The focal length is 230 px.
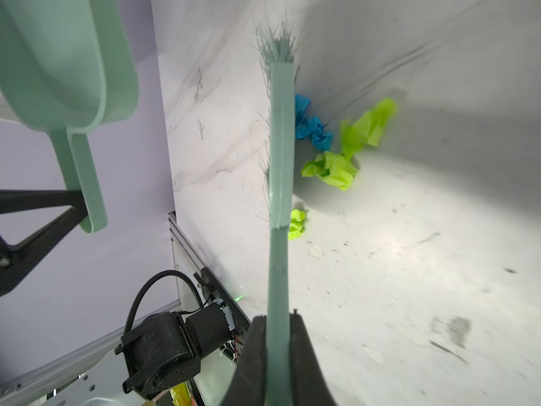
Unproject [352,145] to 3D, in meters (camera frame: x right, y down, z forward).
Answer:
(0.053, -0.035, 0.147)

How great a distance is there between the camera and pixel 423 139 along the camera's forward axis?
12.1cm

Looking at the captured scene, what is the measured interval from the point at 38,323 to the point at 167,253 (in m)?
0.282

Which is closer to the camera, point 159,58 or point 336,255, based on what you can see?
point 336,255

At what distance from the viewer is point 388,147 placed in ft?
0.448

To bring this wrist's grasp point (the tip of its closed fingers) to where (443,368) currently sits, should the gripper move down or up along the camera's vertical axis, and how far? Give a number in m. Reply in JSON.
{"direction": "down", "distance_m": 0.047}

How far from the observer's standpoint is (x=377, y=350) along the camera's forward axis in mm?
175

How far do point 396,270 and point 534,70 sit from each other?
112 millimetres

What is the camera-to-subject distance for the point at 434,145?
118 mm

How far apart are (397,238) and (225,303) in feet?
1.043

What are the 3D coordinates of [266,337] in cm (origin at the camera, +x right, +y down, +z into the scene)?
(-0.1, 4.2, 7.7)

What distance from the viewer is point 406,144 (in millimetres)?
128

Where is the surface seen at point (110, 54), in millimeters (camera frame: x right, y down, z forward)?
(-92, -80, 131)

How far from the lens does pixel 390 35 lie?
0.400 feet

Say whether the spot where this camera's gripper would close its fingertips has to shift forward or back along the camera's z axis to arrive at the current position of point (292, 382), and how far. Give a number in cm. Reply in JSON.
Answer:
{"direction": "back", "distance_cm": 2.8}

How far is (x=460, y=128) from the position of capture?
0.108m

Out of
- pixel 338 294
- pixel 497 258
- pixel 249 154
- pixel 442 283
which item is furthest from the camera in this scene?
pixel 249 154

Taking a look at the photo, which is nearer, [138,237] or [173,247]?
[138,237]

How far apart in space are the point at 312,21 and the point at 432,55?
8.6 cm

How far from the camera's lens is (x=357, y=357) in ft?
0.631

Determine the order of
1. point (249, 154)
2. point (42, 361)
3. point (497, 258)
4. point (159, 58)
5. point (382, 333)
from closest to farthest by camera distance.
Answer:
point (497, 258) → point (382, 333) → point (249, 154) → point (159, 58) → point (42, 361)

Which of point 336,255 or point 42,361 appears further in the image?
point 42,361

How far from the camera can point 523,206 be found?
0.098 m

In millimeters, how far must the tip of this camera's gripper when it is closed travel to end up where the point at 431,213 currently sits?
104

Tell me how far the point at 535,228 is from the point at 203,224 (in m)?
0.395

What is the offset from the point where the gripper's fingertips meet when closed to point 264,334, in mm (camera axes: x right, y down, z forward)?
(-3, -5, -15)

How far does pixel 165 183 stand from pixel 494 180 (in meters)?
0.592
